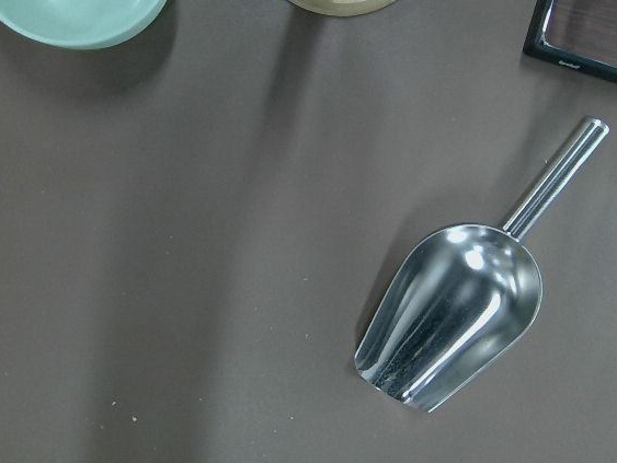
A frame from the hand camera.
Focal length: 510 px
- depth at pixel [163, 344]: 38 cm
- depth at pixel [400, 304]: 37 cm
- depth at pixel [479, 343]: 37 cm
- depth at pixel [126, 39]: 34 cm
- depth at pixel [503, 26]: 38 cm
- depth at pixel [18, 331]: 37 cm
- pixel [592, 76] depth: 38 cm
